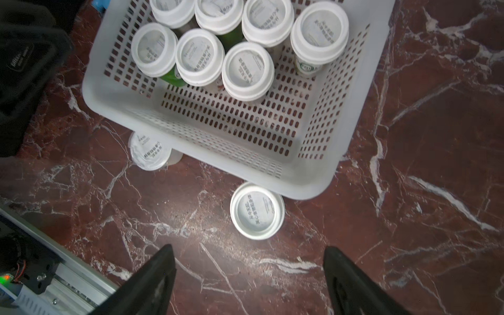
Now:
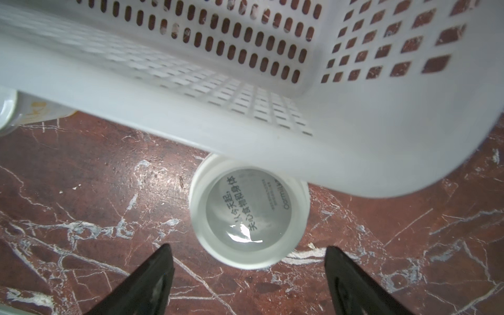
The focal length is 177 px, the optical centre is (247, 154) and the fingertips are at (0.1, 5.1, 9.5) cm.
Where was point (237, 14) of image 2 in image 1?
[259, 124]
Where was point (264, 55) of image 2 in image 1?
[271, 142]
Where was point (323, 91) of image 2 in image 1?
[297, 161]
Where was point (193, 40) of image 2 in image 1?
[238, 134]
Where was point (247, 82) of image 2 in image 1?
[261, 154]
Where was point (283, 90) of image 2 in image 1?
[280, 159]
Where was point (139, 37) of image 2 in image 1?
[214, 132]
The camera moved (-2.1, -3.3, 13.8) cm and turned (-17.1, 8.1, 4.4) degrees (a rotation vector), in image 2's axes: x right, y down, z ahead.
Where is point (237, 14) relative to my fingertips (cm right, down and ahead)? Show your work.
Same point in image 1: (259, 124)
Lens distortion: small, but non-square pixels can throw off triangulation
Depth ~ 14.1 cm
Right of the camera ~ -0.8 cm
Down from the camera ~ -10.5 cm
Offset = (right, down, depth) - fingertips = (-0.8, -10.5, 14.1) - (0.1, 5.1, 9.5) = (-0.9, -15.6, 4.6) cm
Between the fingers? no
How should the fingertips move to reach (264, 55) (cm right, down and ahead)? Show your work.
Same point in image 1: (271, 142)
Lens distortion: small, but non-square pixels can throw off triangulation
Depth ~ 14.7 cm
Right of the camera ~ 1.4 cm
Down from the camera ~ -7.7 cm
Offset = (right, down, depth) - fingertips = (1.4, -7.7, 14.7) - (0.1, 5.1, 9.5) = (1.3, -12.8, 5.2) cm
Between the fingers? no
